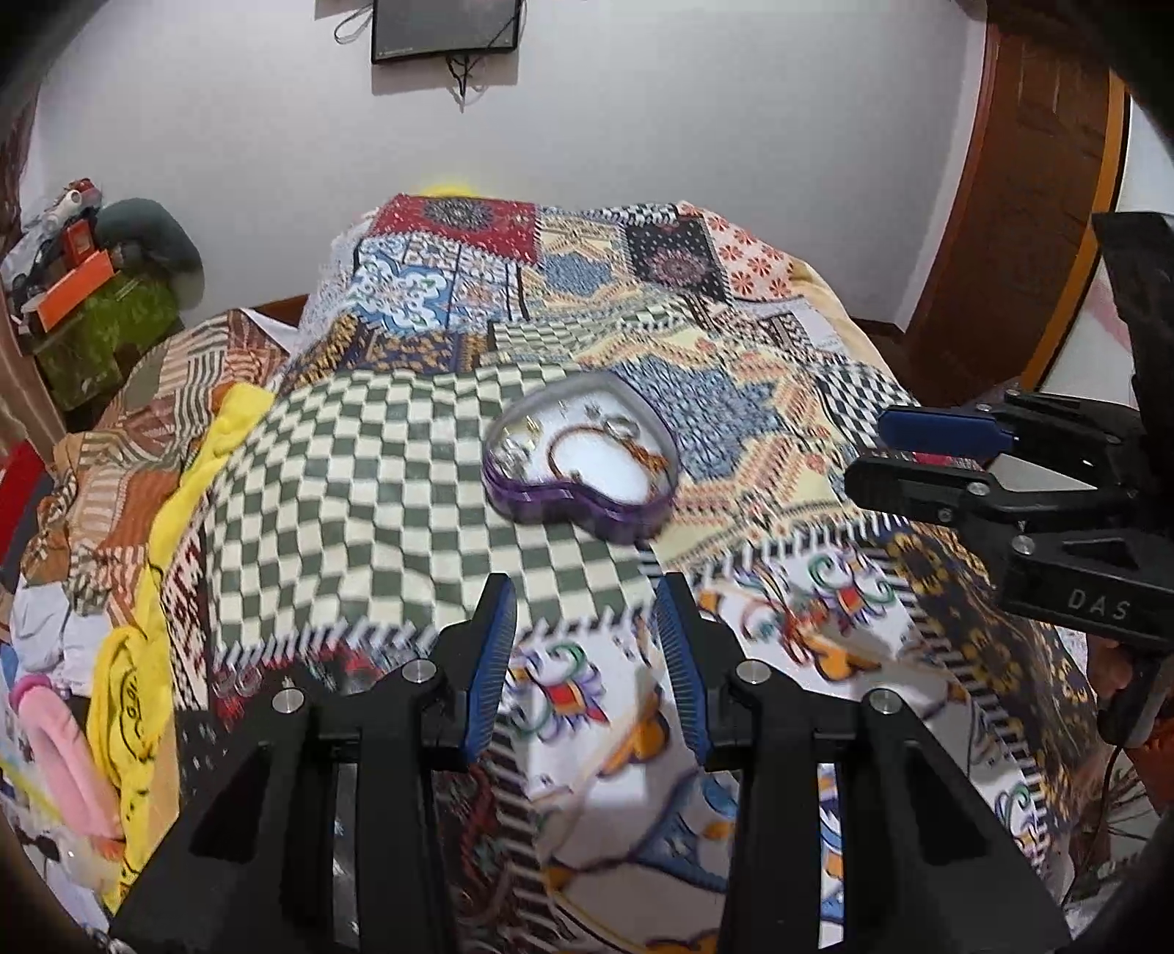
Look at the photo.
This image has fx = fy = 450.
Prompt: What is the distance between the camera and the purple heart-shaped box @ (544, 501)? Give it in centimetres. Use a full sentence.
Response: The purple heart-shaped box @ (544, 501) lies at roughly 22.4 cm from the camera.

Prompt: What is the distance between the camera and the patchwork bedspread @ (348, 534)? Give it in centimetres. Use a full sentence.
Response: The patchwork bedspread @ (348, 534) lies at roughly 19.5 cm from the camera.

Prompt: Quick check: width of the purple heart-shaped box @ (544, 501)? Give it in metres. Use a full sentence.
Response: The width of the purple heart-shaped box @ (544, 501) is 0.099 m.

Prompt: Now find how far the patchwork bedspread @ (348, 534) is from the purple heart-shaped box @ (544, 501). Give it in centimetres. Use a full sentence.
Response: The estimated distance from the patchwork bedspread @ (348, 534) to the purple heart-shaped box @ (544, 501) is 9.9 cm.

